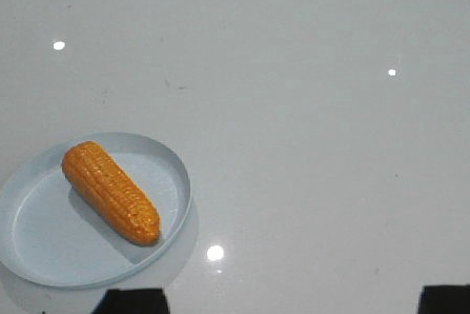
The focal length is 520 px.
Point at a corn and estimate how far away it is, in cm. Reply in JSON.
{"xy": [99, 179], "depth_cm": 48.1}
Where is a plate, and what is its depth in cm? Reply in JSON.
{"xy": [49, 237], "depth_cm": 48.9}
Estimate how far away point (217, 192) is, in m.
0.524
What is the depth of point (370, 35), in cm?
69.7
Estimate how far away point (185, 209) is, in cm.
50.4
